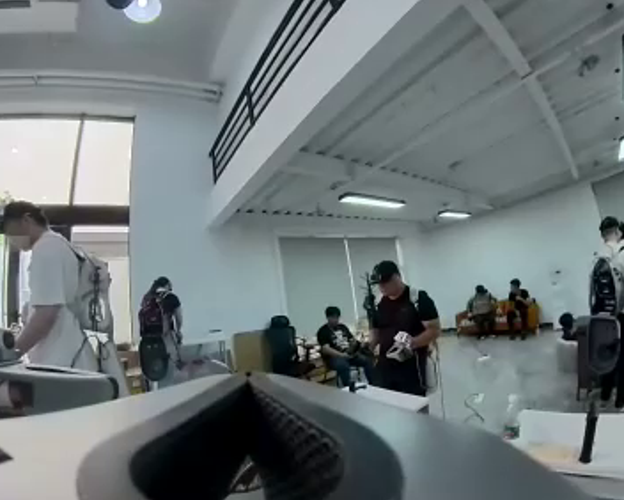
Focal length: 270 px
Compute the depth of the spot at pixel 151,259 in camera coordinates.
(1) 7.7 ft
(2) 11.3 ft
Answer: 2
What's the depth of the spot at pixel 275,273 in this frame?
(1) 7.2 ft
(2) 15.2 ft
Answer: 2
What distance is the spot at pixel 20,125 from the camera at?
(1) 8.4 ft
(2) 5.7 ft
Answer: 1
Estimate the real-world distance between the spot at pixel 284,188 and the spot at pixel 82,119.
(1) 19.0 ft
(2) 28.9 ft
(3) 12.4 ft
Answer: 3
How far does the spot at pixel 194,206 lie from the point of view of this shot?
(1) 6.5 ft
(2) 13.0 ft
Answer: 2
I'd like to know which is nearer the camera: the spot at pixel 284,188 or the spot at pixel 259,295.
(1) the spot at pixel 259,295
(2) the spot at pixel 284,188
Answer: 2
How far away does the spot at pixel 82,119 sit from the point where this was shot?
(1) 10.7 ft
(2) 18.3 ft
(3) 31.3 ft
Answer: 1
